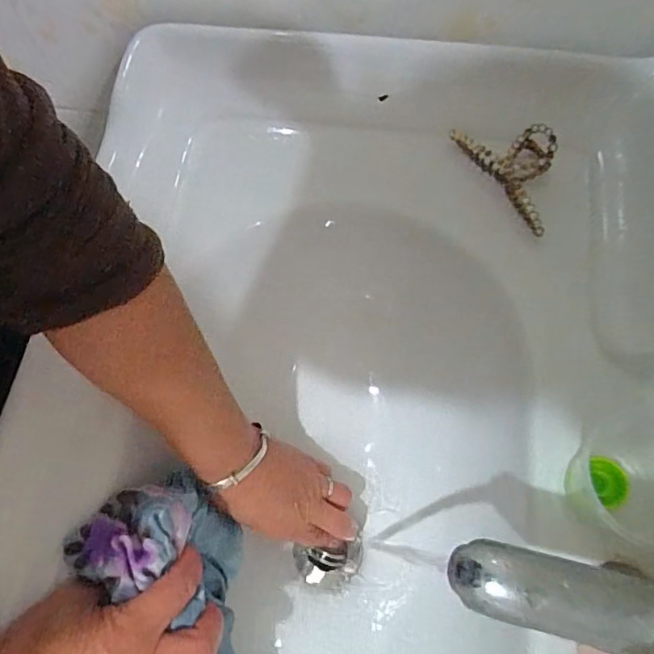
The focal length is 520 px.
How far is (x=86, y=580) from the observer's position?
31.7 cm

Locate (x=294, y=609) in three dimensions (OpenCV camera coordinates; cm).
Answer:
(-2.7, 23.5, 43.1)

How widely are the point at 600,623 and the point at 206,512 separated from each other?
0.875 ft

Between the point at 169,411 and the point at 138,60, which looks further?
the point at 138,60

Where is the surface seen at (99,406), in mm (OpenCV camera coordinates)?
(-155, 54, 352)

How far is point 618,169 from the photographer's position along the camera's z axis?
40.1cm

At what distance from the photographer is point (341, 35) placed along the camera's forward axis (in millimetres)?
430

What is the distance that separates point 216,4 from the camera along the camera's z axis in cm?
44.5

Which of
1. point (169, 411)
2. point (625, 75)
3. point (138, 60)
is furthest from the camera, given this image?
point (138, 60)

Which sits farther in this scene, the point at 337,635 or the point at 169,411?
the point at 337,635

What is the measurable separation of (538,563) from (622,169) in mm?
315

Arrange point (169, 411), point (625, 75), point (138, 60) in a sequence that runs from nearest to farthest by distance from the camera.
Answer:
point (169, 411), point (625, 75), point (138, 60)

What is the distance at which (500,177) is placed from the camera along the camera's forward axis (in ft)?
1.37

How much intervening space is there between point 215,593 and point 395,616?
0.15m

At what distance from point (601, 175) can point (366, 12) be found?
0.761 ft

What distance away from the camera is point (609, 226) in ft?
1.32

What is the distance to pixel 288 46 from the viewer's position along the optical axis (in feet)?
1.42

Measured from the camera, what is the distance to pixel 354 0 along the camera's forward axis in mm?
421

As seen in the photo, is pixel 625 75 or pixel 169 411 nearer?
pixel 169 411

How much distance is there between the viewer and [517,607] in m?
0.23

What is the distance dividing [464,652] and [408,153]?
396mm

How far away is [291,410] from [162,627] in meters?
0.21

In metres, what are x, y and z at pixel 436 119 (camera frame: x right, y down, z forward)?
(0.092, -0.174, 0.433)
